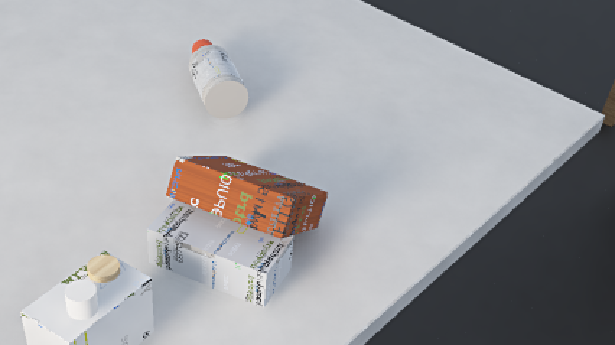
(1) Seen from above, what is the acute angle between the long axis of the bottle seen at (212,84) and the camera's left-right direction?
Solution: Around 71 degrees
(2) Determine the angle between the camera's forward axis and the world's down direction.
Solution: Around 52 degrees
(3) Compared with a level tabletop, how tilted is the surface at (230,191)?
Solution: Around 58 degrees
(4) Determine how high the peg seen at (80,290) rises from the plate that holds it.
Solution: Around 2 cm
